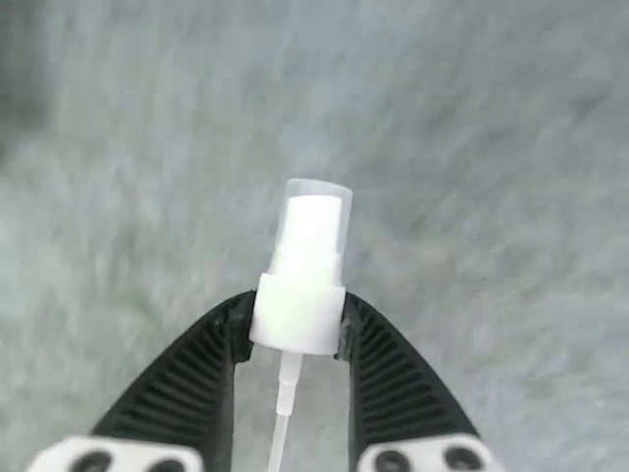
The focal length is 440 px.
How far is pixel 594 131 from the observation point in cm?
15.1

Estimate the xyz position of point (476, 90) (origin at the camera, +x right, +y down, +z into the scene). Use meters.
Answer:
(0.054, -0.048, 0.148)

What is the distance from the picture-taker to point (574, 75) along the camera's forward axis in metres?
0.145

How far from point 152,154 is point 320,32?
7.1cm

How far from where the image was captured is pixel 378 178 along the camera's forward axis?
0.159 meters

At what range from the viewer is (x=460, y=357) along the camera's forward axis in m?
0.185

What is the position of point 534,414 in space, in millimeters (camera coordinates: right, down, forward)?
(97, 79, 195)

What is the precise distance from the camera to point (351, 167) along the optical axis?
15.8 centimetres

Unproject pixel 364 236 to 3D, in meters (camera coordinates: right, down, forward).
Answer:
(0.019, 0.000, 0.166)

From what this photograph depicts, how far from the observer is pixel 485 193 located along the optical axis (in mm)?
159

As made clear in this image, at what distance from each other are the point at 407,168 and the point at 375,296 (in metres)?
0.052

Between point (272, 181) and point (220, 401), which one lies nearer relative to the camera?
point (220, 401)

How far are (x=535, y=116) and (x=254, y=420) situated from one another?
17.0cm

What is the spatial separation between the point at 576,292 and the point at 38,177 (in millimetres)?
206

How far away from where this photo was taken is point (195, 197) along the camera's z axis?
16.3cm

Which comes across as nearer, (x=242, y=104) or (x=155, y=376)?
(x=155, y=376)

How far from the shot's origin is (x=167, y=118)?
0.154 m

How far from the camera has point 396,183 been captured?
15.9 cm

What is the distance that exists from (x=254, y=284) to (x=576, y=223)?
12.2 centimetres

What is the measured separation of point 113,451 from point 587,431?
0.682 feet
